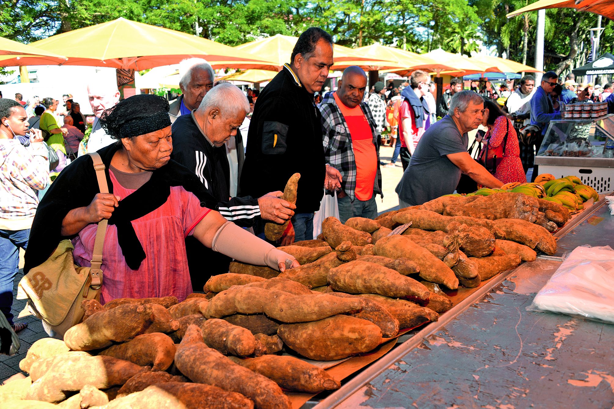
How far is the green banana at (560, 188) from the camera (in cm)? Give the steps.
Endpoints: (546, 192), (573, 186)
Real size ≈ 21.9 cm
Size in the image = sqrt((573 - 546)^2 + (192 - 186)^2) = 28 px
Focal length ≈ 470 px
Depth = focal length * real size / size in the image = 470 * 21.9 / 28 = 367.6 cm
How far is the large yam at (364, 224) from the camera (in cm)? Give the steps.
Endpoints: (347, 220), (379, 228)
Real size ≈ 17.8 cm
Size in the image = sqrt((379 - 347)^2 + (228 - 220)^2) = 33 px
Depth = focal length * real size / size in the image = 470 * 17.8 / 33 = 253.5 cm
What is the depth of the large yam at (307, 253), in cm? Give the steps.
Endpoints: (276, 248), (331, 249)
Real size ≈ 25.2 cm
Size in the image = sqrt((331 - 276)^2 + (249 - 248)^2) = 55 px
Depth = focal length * real size / size in the image = 470 * 25.2 / 55 = 215.3 cm
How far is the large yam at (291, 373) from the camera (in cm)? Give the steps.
Endpoints: (228, 357), (340, 385)
Real size ≈ 31.1 cm
Size in the image = sqrt((340 - 228)^2 + (385 - 357)^2) = 115 px
Depth = focal length * real size / size in the image = 470 * 31.1 / 115 = 127.1 cm
